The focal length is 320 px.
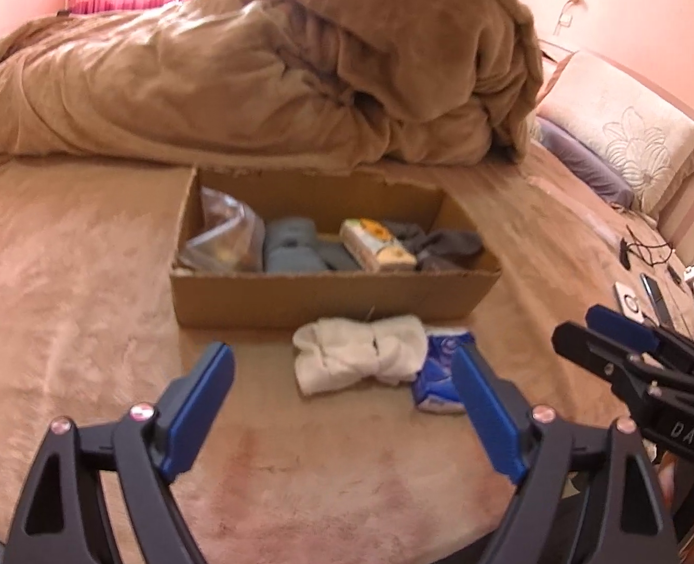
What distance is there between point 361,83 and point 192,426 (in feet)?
1.379

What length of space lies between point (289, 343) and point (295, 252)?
0.224 feet

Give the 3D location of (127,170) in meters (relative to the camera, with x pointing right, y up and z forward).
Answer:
(-0.285, 0.141, 0.323)

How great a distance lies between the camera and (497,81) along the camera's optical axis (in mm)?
395

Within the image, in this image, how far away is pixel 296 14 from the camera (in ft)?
1.063

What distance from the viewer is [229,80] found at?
301 mm

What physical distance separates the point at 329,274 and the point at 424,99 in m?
0.321

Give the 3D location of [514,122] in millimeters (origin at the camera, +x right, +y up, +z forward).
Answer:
(316, 292, 483)

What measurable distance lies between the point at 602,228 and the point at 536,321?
0.451m

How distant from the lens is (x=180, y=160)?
0.346 meters

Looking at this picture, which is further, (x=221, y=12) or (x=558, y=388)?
(x=221, y=12)

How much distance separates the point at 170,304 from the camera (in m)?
0.222

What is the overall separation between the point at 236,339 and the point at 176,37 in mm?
386

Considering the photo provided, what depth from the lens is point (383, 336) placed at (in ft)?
0.723

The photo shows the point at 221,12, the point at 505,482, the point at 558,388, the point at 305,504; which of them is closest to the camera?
the point at 305,504

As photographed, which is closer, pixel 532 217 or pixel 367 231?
pixel 367 231

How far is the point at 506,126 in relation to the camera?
51.0 centimetres

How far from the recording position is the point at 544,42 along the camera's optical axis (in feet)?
3.869

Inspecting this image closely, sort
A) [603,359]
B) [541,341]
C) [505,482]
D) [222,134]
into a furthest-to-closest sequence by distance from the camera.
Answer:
[222,134], [541,341], [505,482], [603,359]

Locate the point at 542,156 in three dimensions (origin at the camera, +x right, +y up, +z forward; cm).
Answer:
(64.3, 40.0, 84.0)

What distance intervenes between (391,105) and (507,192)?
0.973 ft

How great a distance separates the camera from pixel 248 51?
0.294 metres

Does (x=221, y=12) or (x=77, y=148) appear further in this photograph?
(x=221, y=12)
